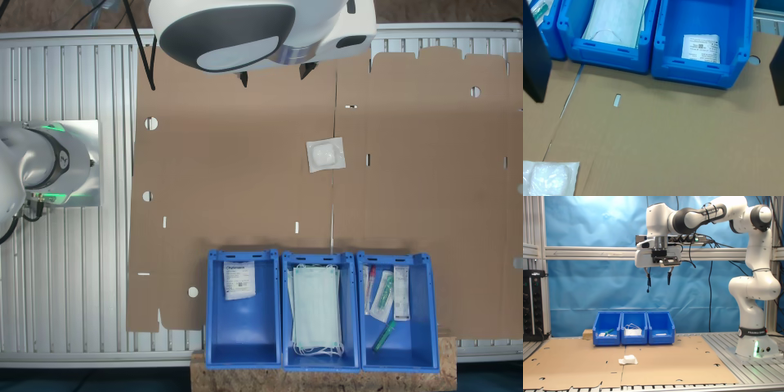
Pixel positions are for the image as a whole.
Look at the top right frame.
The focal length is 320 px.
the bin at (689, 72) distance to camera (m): 0.559
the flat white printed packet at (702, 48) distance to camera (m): 0.604
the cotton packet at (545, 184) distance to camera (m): 0.442
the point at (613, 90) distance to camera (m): 0.577
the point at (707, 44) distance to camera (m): 0.609
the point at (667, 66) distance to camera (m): 0.547
